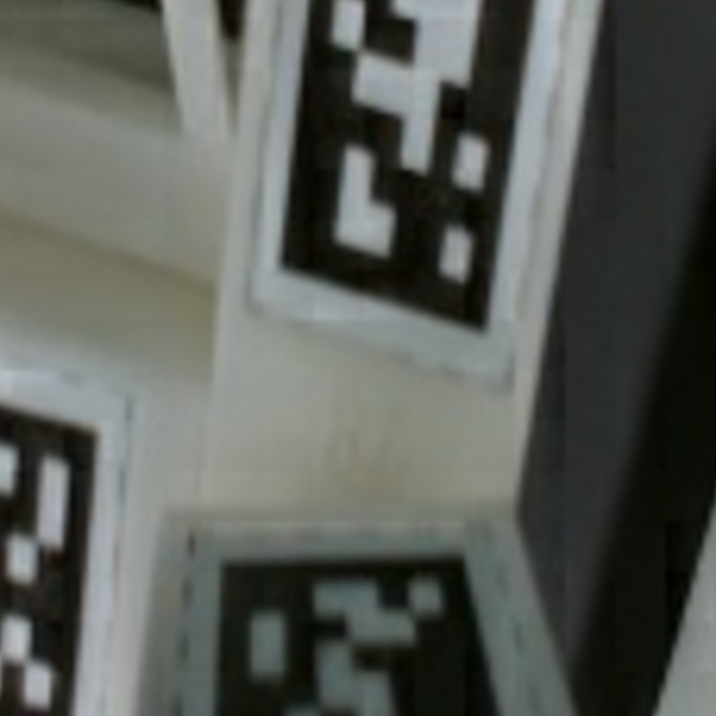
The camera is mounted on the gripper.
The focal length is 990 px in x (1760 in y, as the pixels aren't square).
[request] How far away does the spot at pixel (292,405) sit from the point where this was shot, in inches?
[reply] 3.8 in
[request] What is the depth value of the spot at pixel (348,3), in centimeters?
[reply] 9.1 cm
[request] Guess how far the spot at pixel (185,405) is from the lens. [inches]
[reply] 3.8 in
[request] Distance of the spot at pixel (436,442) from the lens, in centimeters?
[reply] 10.0 cm
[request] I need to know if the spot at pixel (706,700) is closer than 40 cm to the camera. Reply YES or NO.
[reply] YES
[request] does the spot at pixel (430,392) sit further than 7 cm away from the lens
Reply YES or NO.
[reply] YES
